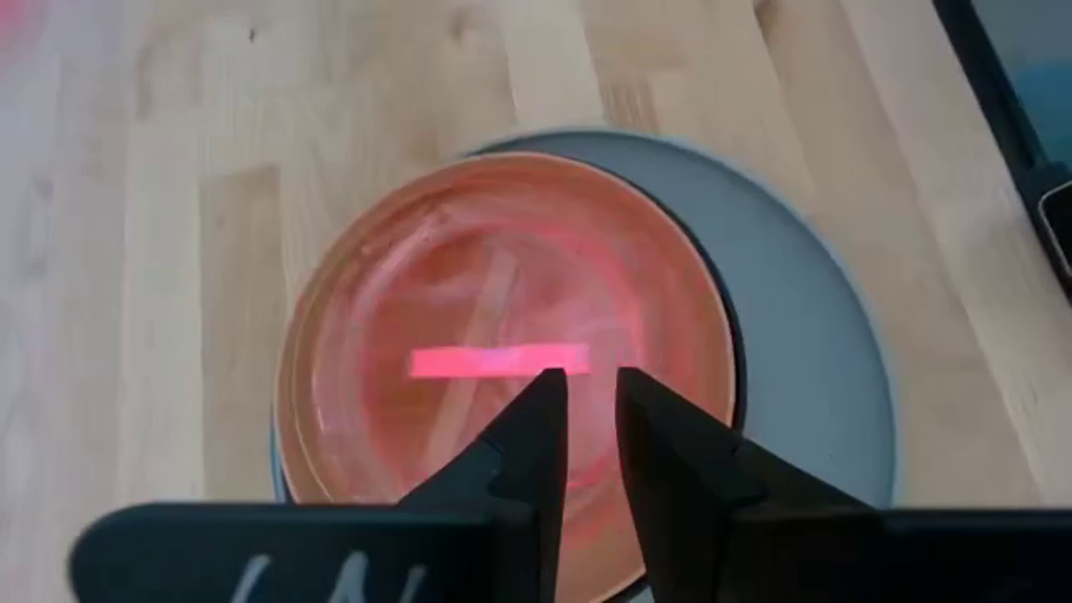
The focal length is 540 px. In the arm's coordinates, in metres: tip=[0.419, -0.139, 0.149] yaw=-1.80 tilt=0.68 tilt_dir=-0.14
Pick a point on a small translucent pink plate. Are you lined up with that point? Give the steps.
Small translucent pink plate: pixel (501, 335)
Where the gripper would land if lowered vertically: (587, 441)
Offset right in the picture ≈ -0.035 m
Offset up in the picture ≈ 0.043 m
Picture right, in the arm's axes = (cos(yaw), sin(yaw)) = (cos(-1.80), sin(-1.80)) = (-0.227, -0.974)
Picture up, in the arm's axes = (-sin(yaw), cos(yaw)) = (0.974, -0.227)
Move = offset right · picture right + offset up · picture up = -0.035 · (-0.227, -0.974) + 0.043 · (0.974, -0.227) = (0.050, 0.024) m
Target = tip + move = (0.419, -0.139) + (0.050, 0.024) = (0.469, -0.115) m
Length of the move = √(0.050² + 0.024²) = 0.055 m
Lined up (within 0.02 m)? 0.055 ≥ 0.02, so no
